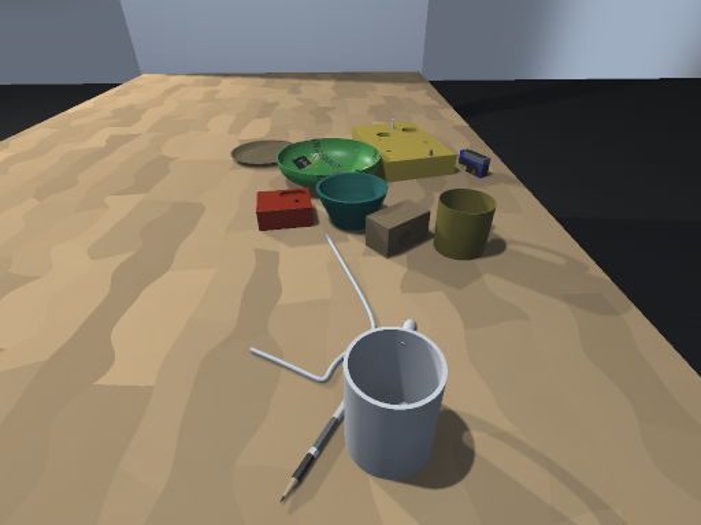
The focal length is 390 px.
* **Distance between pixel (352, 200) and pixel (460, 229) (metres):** 0.192
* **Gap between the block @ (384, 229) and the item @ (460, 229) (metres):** 0.009
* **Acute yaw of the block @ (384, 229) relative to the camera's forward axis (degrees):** 51
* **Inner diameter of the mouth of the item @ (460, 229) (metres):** 0.069
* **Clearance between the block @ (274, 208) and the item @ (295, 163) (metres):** 0.014
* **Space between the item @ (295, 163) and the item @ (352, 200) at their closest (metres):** 0.013
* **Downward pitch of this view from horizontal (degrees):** 36
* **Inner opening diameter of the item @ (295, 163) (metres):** 0.177
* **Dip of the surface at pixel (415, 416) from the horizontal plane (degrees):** 90
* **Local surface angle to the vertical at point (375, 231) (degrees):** 1
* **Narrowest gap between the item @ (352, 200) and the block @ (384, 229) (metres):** 0.014
